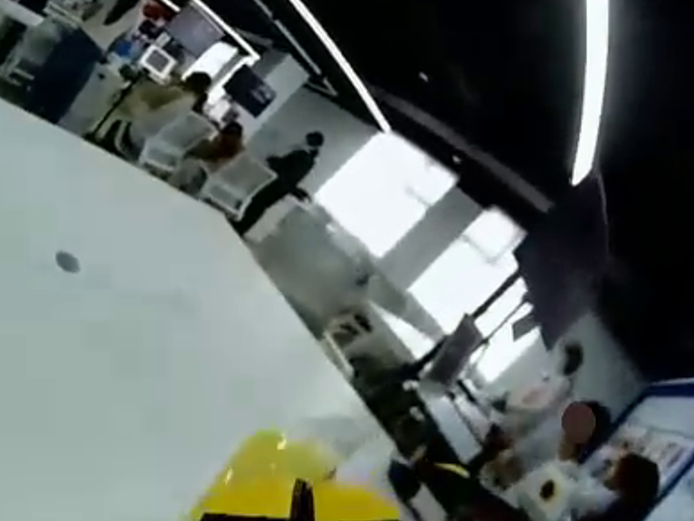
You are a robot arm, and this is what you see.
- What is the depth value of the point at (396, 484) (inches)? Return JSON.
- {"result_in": 25.6}
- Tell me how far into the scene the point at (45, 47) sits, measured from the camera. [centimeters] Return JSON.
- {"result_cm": 167.3}
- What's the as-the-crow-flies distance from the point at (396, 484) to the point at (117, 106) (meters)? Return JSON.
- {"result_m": 3.200}
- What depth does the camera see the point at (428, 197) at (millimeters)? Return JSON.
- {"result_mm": 4952}
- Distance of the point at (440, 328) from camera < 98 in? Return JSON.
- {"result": false}
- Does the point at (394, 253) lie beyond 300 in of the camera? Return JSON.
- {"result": false}
